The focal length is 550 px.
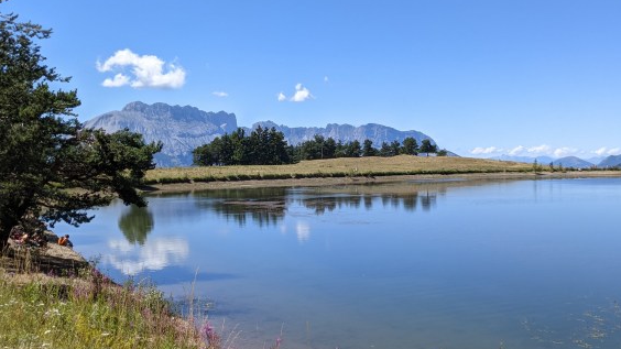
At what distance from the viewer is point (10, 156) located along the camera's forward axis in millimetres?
17366

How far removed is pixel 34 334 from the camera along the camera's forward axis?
807cm

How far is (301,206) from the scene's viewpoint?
60.1m

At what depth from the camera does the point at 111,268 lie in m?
26.5

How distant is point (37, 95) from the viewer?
19.9 meters

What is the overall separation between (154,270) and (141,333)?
17.6 metres

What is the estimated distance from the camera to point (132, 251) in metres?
32.3

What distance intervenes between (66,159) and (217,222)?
24.8 m

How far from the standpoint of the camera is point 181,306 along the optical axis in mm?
17466

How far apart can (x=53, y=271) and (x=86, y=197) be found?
13.1 feet

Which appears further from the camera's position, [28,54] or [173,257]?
[173,257]

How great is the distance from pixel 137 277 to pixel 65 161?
18.0 feet

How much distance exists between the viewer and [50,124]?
20.4m

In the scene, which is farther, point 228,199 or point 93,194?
point 228,199

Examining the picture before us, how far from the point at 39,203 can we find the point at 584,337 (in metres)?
19.1

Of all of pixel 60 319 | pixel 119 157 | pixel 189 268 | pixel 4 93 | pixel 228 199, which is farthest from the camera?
pixel 228 199

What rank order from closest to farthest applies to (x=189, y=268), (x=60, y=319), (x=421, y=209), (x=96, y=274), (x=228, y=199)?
(x=60, y=319)
(x=96, y=274)
(x=189, y=268)
(x=421, y=209)
(x=228, y=199)

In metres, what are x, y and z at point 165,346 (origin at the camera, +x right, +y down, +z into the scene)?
(-2.05, 2.45, 7.93)

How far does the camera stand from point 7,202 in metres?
18.7

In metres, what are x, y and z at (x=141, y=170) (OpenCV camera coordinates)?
(-7.03, -0.16, 23.68)

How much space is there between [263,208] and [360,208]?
33.8 ft

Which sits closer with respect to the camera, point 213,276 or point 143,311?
point 143,311

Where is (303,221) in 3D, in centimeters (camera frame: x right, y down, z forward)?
(-54, 390, 4522)
